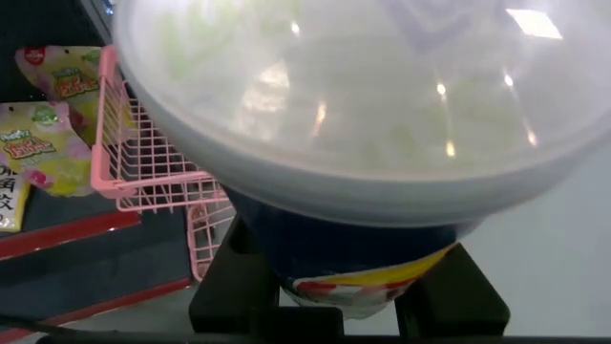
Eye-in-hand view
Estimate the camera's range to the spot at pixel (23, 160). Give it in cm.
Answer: Its depth is about 54.8 centimetres.
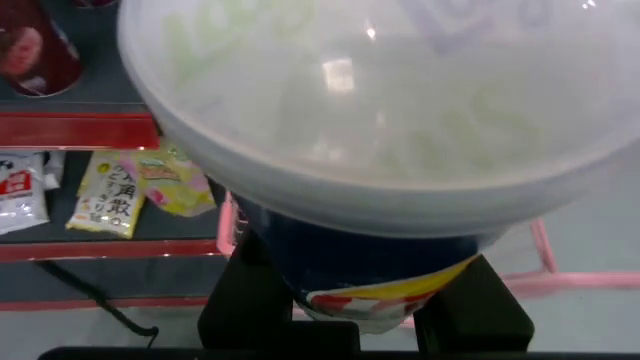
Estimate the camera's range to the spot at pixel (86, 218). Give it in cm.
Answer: Its depth is about 66.2 centimetres.
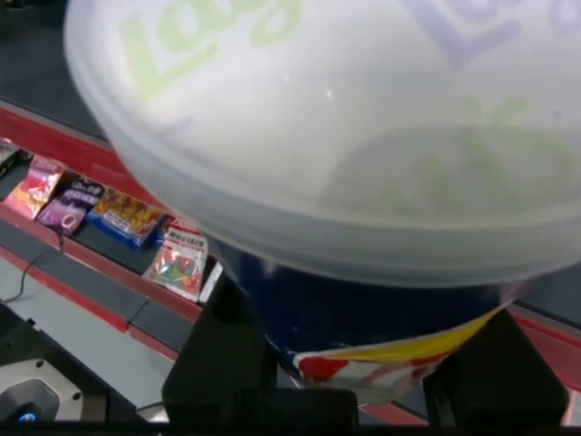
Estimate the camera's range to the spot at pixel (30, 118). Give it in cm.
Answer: Its depth is about 42.3 centimetres.
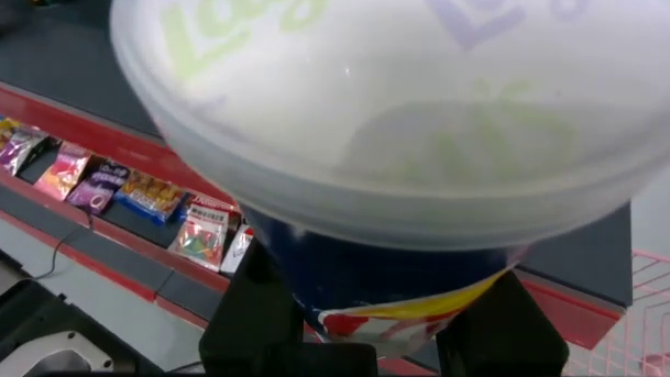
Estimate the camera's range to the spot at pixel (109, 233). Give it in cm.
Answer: Its depth is about 82.3 centimetres.
